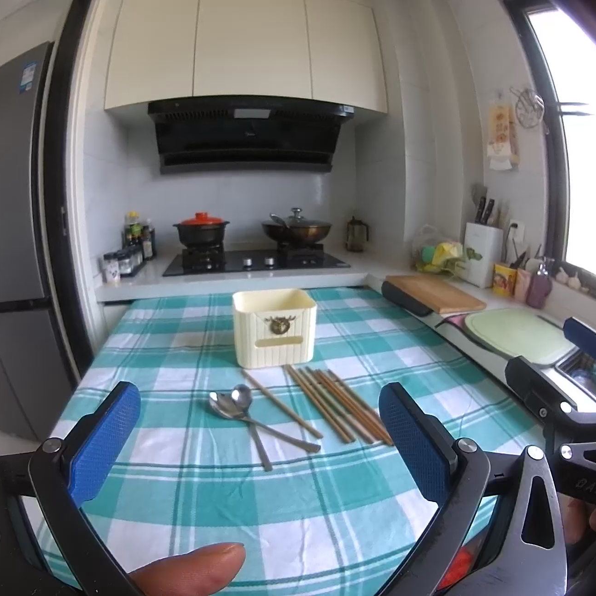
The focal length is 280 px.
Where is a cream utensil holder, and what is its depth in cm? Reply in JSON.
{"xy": [273, 321], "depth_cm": 53.4}
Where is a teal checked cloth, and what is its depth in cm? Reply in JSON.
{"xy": [328, 522], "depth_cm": 24.6}
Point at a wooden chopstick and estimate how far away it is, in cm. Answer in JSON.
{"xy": [278, 402], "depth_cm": 46.3}
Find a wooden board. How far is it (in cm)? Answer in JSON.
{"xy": [438, 295], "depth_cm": 73.5}
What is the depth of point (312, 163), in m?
1.32
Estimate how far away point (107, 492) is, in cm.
27.0
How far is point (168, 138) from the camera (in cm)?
110.6
